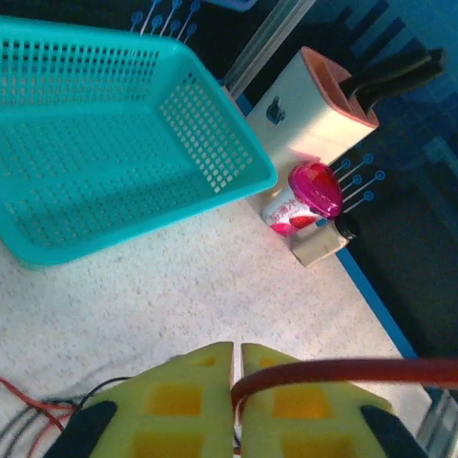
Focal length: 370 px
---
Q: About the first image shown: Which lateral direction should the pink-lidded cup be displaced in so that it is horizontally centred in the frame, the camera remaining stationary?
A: left
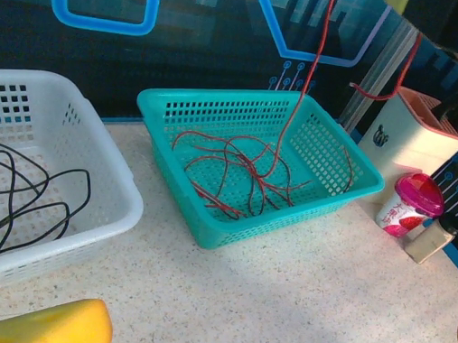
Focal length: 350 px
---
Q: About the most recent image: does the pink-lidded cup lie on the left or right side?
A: right
